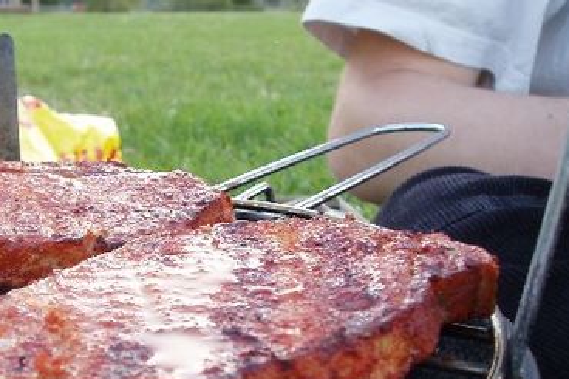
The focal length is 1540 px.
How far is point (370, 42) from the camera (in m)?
0.795
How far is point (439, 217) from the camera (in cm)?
67.5
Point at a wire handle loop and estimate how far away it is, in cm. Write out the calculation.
Location: (330, 147)
Endpoints: (215, 187), (447, 132)
Size in the image = √((447 - 215)² + (187 - 132)²) = 238 px
Actual size ≈ 10.7 cm
Distance from the camera = focal length · actual size / size in the image = 1540 · 10.7 / 238 = 69.2 cm
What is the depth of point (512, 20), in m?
0.761
